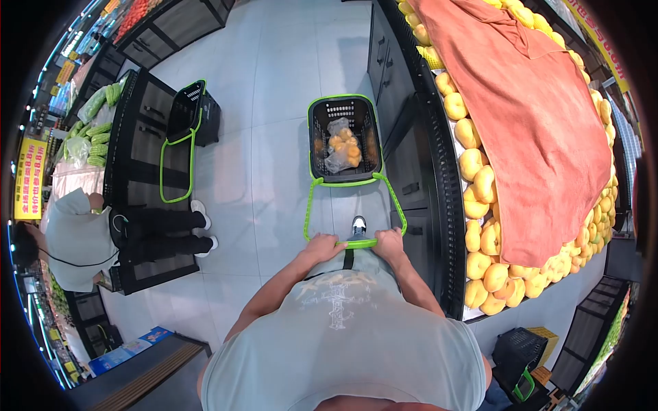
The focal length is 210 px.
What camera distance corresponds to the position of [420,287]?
18.33 inches

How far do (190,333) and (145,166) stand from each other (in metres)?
1.812

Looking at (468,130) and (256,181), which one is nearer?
(468,130)

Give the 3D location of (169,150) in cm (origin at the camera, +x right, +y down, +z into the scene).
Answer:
(-129.1, -45.1, 129.3)

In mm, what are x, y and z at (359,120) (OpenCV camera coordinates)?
(193, -537, 1241)

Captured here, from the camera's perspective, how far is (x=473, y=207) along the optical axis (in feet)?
1.519

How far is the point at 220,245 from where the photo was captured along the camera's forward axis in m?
1.530

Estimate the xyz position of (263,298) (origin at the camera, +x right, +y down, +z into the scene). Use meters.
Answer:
(-0.147, 0.208, 0.422)

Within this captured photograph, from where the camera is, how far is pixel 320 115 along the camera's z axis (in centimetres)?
119.6

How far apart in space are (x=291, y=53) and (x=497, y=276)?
81.86 inches

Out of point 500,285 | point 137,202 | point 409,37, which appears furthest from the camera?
point 137,202

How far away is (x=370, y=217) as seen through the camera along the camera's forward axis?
55.87 inches

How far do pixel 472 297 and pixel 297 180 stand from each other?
1.302 m

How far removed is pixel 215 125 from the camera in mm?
1491

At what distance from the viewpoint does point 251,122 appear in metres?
1.531

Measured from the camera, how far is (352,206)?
4.637 feet

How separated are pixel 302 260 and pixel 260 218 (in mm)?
1089

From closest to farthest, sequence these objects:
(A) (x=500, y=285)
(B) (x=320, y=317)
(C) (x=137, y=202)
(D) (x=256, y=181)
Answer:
(B) (x=320, y=317) → (A) (x=500, y=285) → (C) (x=137, y=202) → (D) (x=256, y=181)

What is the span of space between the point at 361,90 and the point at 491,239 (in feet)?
4.655

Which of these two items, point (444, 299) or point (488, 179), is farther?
point (444, 299)

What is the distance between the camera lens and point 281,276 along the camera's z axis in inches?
18.83

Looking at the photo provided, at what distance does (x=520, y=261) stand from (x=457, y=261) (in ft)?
0.661
